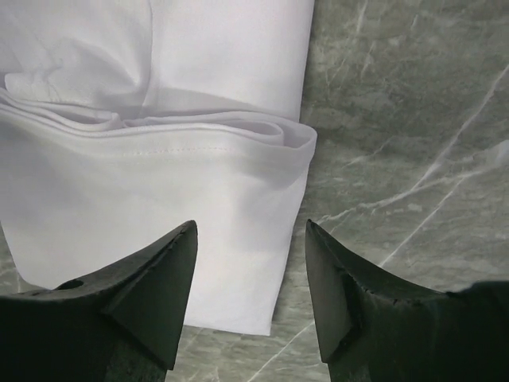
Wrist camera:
Prompt: how much do we shift the wrist sideways to center the fingers on the white cloth seen at (103, 173)
(Unit: cm)
Response: left 9.6

Prompt: What is the depth gap between the gripper fingertips and the white cloth seen at (103, 173), along the approach direction only? (Unit: cm) Digits only.
Response: 5.4

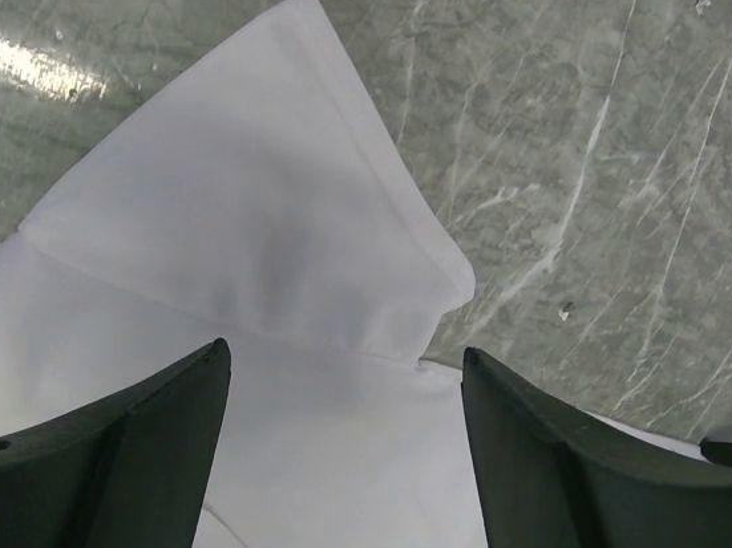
Prompt: how much do we shift the wrist sideways to center the fingers on the white cloth seen at (253, 212)
(Unit: cm)
Response: left 4.3

Prompt: What is the depth gap between the gripper fingertips and the white cloth seen at (253, 212), along the approach direction only? (Unit: cm) Digits only.
Response: 8.6

